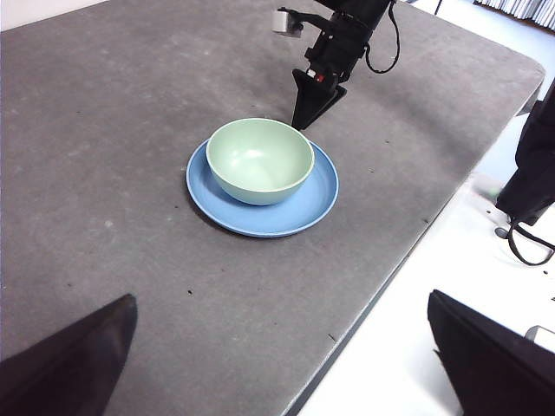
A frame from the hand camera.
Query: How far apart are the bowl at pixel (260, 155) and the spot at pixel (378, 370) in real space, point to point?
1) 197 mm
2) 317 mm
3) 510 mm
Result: 2) 317 mm
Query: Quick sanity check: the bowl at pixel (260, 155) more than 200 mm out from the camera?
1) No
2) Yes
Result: 2) Yes
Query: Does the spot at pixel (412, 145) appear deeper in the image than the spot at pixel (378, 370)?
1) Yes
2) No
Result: 1) Yes
